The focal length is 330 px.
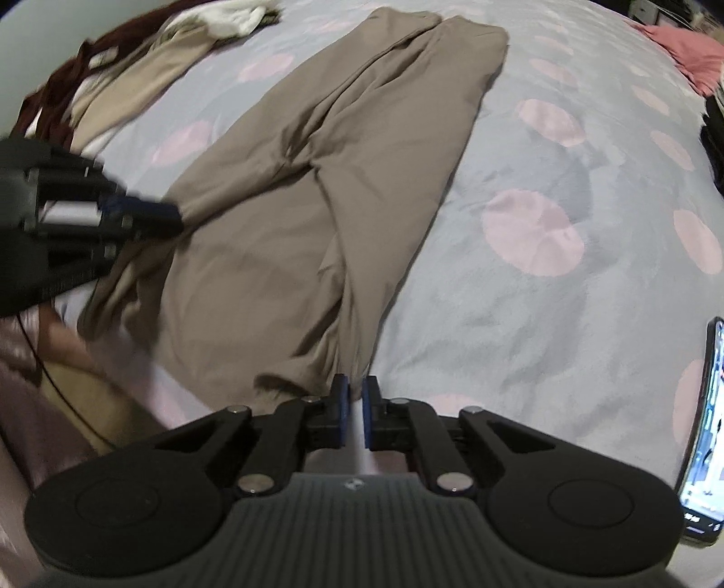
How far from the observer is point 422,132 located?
9.44 inches

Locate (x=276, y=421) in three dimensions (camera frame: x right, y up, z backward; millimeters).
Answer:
(-22, -31, -85)

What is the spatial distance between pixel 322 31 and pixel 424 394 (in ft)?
1.657

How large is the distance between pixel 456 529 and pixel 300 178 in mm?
234

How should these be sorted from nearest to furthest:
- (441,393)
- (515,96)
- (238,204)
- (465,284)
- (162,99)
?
(441,393) < (465,284) < (238,204) < (515,96) < (162,99)

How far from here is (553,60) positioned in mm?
322

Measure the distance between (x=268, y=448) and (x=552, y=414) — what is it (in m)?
0.149

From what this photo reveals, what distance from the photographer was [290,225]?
0.213m

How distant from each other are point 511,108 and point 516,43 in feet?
0.748

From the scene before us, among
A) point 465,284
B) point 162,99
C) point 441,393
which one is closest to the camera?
point 441,393

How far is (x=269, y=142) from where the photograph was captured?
0.241 metres

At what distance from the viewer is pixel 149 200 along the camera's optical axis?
0.183 meters

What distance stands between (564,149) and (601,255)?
0.370ft

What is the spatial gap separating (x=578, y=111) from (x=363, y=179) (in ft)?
0.869

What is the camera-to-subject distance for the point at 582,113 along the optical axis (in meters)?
0.260

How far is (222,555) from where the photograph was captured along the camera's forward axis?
36mm

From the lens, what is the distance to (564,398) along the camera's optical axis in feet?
0.503

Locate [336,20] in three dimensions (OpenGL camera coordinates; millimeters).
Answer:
(-35, 460, -407)

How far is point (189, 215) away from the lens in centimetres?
21.1

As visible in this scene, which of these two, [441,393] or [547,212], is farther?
[547,212]

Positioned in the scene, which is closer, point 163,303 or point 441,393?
point 441,393

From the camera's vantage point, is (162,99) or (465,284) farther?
(162,99)

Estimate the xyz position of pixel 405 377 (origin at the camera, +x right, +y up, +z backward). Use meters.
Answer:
(0.024, -0.037, -0.169)
